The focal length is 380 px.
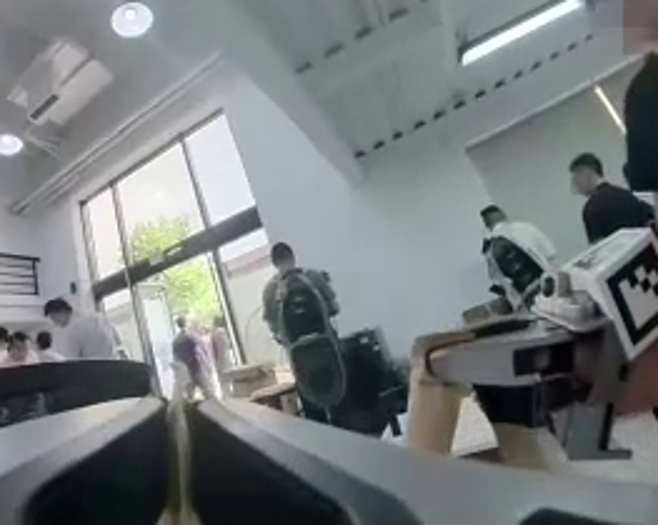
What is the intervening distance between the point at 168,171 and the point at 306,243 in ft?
8.848

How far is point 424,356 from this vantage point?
0.319 metres

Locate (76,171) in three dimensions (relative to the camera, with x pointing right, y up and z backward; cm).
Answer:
(-412.9, 152.8, -521.3)

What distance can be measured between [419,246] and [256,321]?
2210mm

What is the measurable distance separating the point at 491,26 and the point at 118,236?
5760 mm

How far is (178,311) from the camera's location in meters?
5.313

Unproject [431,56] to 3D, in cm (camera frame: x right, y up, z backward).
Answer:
(92.6, 162.4, -299.0)

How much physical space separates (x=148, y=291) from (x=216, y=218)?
1652mm

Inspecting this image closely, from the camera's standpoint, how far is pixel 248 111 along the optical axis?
15.824 feet

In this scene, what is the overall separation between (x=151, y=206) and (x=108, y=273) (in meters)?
1.409

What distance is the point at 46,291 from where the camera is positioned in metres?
5.537

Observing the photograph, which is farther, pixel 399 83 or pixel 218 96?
pixel 218 96

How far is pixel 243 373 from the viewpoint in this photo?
4.380m

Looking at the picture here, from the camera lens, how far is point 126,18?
11.180 ft

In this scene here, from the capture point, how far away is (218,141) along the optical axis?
525.9 centimetres

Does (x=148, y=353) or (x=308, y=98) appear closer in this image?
(x=308, y=98)

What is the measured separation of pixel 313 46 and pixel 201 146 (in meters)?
3.586

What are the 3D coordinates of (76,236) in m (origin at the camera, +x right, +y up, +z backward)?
(-4.282, 0.393, -5.510)

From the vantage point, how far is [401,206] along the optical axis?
4.283 m

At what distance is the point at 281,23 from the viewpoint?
198.0 cm

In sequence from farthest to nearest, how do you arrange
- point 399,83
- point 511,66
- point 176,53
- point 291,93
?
point 176,53
point 511,66
point 399,83
point 291,93

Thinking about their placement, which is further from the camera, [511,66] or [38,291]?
[38,291]

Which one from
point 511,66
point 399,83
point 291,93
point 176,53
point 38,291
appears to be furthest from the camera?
point 38,291
